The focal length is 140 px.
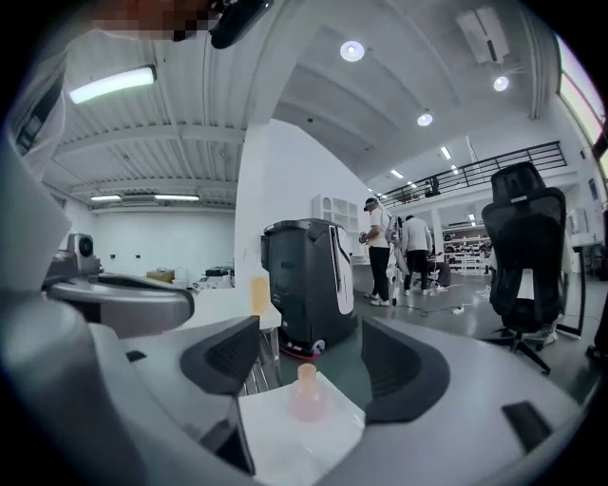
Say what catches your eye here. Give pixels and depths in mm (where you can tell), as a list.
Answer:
- dark machine (304, 280): 969 mm
- office chair (527, 256)

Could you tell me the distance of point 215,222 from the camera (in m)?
3.871

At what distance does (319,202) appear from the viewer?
2.485 meters

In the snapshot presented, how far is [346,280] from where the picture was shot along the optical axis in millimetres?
1196

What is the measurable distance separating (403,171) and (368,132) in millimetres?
2182

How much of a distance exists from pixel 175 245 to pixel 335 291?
4.569 meters

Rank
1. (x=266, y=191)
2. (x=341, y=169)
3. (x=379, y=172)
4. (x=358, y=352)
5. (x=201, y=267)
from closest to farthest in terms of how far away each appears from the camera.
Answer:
(x=358, y=352), (x=266, y=191), (x=341, y=169), (x=201, y=267), (x=379, y=172)

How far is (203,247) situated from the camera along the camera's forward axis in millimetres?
3668

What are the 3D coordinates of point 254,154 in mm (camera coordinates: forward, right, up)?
(1330, -560, 980)

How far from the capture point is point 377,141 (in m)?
4.944

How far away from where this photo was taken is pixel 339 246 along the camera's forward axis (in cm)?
117.8

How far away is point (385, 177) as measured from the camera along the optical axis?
229.52 inches

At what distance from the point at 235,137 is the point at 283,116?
3.761 metres

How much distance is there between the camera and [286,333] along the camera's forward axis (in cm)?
99.7

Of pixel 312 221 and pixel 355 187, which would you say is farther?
pixel 355 187

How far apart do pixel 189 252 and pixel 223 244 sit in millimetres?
1044

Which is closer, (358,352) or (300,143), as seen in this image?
(358,352)

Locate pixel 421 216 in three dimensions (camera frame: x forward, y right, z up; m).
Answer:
(4.494, 4.293, 1.091)
